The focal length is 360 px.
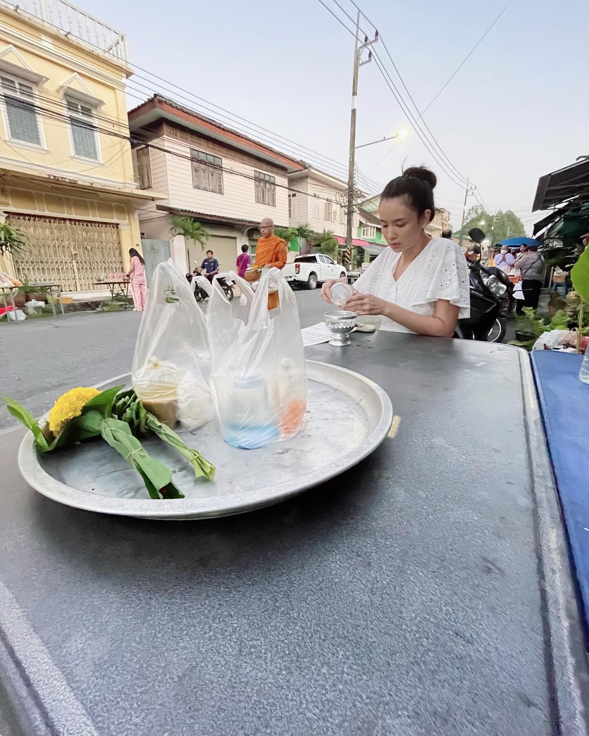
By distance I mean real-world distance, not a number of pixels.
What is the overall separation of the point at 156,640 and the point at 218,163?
12.3 metres

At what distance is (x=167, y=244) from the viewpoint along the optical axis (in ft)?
32.2

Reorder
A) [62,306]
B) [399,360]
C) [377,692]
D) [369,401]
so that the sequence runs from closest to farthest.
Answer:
[377,692], [369,401], [399,360], [62,306]

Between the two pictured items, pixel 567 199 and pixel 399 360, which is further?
pixel 567 199

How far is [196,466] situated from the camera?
18.5 inches

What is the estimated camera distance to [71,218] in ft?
25.2

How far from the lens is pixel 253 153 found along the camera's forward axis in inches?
455

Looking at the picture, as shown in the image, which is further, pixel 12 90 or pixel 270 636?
pixel 12 90

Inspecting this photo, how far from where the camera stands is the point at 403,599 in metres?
0.33

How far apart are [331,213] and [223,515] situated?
17390 mm

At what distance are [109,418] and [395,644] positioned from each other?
0.46 meters

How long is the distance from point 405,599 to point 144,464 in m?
0.31

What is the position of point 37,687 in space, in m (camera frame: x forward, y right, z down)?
(0.26, -0.18, 0.23)

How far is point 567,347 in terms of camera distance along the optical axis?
5.03 feet

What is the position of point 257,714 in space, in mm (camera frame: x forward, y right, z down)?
(244, -25, 234)

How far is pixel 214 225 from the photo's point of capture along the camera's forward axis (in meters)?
11.0

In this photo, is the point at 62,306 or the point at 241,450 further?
the point at 62,306

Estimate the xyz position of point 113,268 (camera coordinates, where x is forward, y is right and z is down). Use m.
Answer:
(8.57, -4.29, -2.37)

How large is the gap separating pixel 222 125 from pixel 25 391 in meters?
11.3

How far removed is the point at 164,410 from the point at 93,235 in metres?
9.20

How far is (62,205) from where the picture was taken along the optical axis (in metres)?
7.52

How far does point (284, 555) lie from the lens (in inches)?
14.7

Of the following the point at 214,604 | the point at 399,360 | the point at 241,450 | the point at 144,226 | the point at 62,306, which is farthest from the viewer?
the point at 144,226
